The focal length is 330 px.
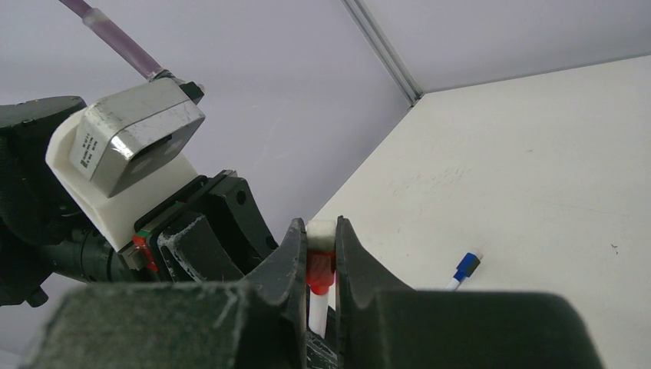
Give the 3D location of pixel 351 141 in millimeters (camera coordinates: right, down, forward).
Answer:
(62, -109, 796)

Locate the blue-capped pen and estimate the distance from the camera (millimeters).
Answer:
[464, 267], 350 millimeters

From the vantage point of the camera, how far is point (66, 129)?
12.4 cm

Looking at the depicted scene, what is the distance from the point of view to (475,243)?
38.0 cm

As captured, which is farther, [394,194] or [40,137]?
[394,194]

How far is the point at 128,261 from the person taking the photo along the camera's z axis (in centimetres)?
14.5

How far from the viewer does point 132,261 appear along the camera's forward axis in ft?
0.471

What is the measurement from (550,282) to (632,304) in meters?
0.056

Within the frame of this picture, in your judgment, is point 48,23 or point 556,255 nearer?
point 556,255

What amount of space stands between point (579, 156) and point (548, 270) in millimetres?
153

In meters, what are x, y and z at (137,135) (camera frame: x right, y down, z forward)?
(-0.067, -0.018, 0.117)

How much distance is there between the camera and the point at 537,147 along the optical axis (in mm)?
423

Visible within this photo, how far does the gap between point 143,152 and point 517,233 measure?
1.192ft

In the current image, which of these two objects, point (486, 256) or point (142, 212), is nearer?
point (142, 212)

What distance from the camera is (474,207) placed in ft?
1.372

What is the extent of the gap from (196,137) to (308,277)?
59.5 cm

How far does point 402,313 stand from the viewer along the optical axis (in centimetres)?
3.6

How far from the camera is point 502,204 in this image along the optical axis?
0.393 meters
